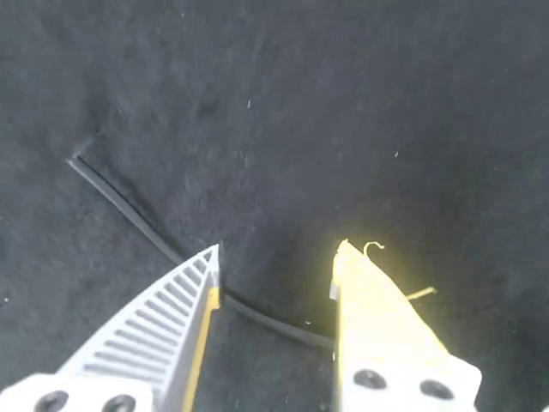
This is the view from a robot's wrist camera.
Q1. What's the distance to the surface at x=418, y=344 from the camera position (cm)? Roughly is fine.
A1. Around 8 cm.

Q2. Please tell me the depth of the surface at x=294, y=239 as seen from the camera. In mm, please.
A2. Close to 166 mm.

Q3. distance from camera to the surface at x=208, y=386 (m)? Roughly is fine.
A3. Looks like 0.16 m.

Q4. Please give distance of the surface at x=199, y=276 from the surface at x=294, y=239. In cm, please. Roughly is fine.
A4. It comes to 7 cm.

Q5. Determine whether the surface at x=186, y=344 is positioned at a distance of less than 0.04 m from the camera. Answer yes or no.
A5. No.

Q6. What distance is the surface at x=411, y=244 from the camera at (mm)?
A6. Maybe 172 mm.

